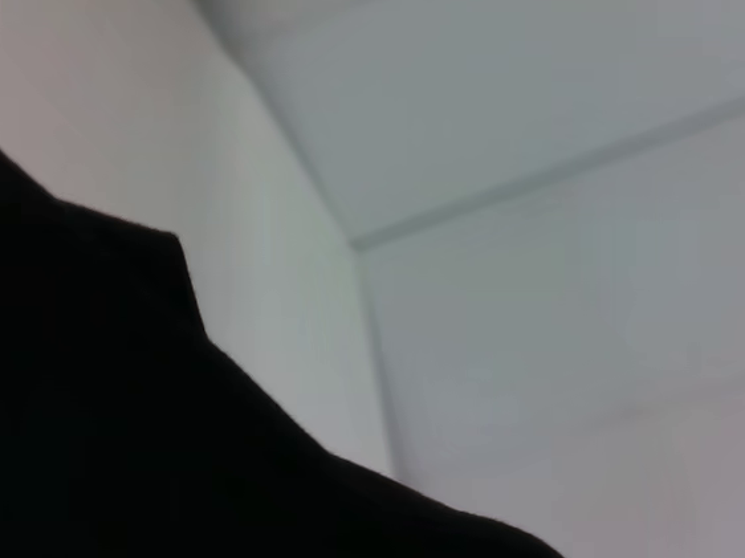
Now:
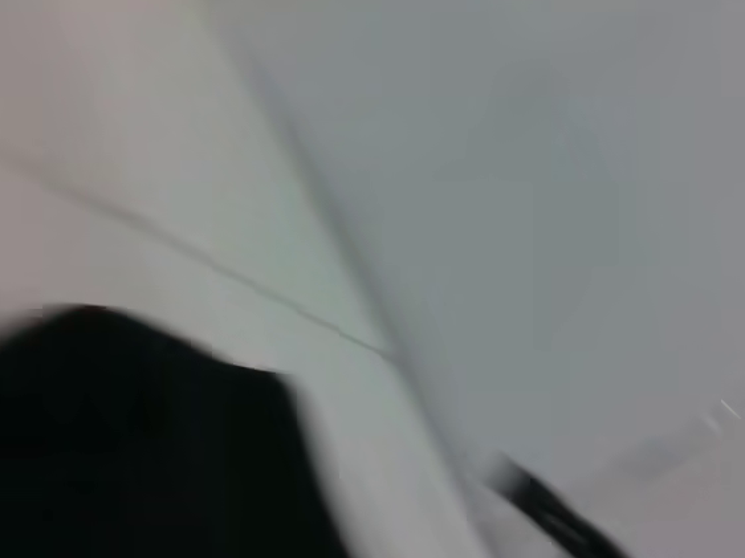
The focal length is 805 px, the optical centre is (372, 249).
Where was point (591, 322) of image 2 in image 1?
out of view
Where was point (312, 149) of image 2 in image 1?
[398, 416]
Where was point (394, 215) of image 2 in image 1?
[461, 501]
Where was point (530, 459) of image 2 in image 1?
out of view
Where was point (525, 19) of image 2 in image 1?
[613, 347]
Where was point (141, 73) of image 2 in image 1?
[268, 367]
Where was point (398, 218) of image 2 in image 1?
[464, 505]
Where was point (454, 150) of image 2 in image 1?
[527, 453]
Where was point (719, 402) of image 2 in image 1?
out of view
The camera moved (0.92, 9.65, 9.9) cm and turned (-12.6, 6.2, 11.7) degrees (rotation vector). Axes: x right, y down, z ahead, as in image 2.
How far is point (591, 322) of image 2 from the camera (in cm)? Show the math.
In image 1: out of view, so can't triangulate
Depth ≈ 73.4 cm
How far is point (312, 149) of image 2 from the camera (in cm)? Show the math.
In image 1: (398, 416)
Lens distortion: small
With the camera's turn undone = (398, 416) rotated by (12.6, -6.2, -11.7) degrees = (326, 238)
Parallax in y = 238 - 149 = 89 px
Pixels from centre = 238 - 249 = -11 px
Depth = (focal length · move down - pixels from centre · move ahead) / parallax = (805 · 9.65 - (-11) · 9.9) / 89 = (7768.25 - (-108.9)) / 89 = 7877.15 / 89 = 88.5 cm
